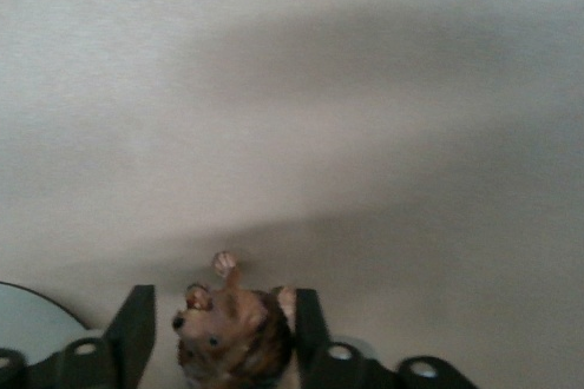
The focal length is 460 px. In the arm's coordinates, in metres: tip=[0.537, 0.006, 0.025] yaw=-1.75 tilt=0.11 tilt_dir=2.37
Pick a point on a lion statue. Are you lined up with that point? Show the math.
Lion statue: at (231, 343)
Spot straight below the gripper: (223, 331)
Error right in the picture ≈ 0.006 m
Error up in the picture ≈ 0.015 m (measured in the arm's xy plane; from this camera angle, the point appears below the landing spot)
Picture right, in the arm's axes = (cos(yaw), sin(yaw)) = (cos(-1.75), sin(-1.75)) = (-0.178, -0.984)
Picture up, in the arm's axes = (-sin(yaw), cos(yaw)) = (0.984, -0.178)
Move = error right × picture right + error up × picture up = 0.006 × (-0.178, -0.984) + 0.015 × (0.984, -0.178) = (0.014, -0.009) m
New position = tip + move = (0.537, 0.006) + (0.014, -0.009) = (0.551, -0.003) m
Distance to move = √(0.014² + (-0.009)²) = 0.017 m
Lined up (within 0.02 m)? 0.017 < 0.02, so yes
